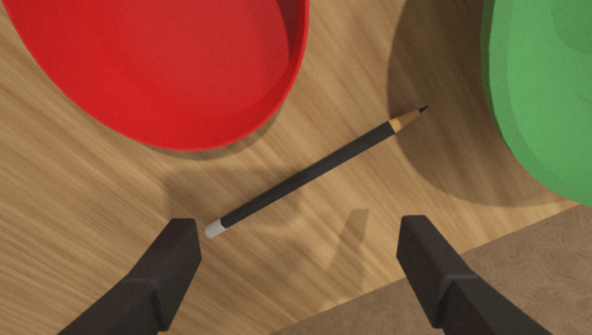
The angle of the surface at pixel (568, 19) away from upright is 90°.
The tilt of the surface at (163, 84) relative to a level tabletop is 0°.
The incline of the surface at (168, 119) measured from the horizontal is 80°.
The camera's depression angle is 59°.
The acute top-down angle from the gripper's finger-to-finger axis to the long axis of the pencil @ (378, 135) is 35°.
